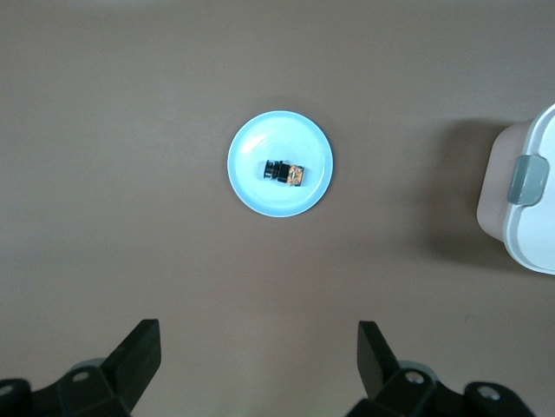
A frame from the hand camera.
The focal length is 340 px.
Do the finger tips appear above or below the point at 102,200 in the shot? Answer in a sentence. The finger tips appear below the point at 102,200 in the shot.
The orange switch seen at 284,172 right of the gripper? Yes
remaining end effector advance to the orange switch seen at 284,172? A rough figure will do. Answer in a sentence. For the fingertips to be even with the orange switch seen at 284,172, the arm must advance 0.43 meters.
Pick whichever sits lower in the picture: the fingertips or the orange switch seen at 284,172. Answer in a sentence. The fingertips are lower in the picture.
